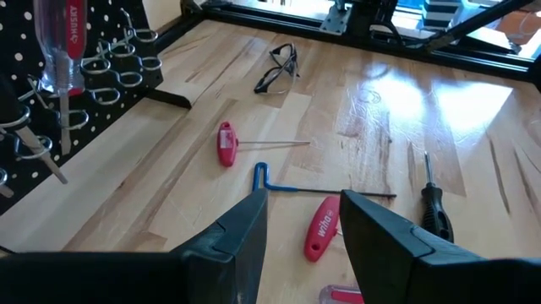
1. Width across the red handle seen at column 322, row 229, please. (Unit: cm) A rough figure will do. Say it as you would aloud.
three centimetres
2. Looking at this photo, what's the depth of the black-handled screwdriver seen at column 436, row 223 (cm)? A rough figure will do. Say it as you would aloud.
twenty-eight centimetres
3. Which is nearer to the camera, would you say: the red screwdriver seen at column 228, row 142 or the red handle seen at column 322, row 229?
the red handle
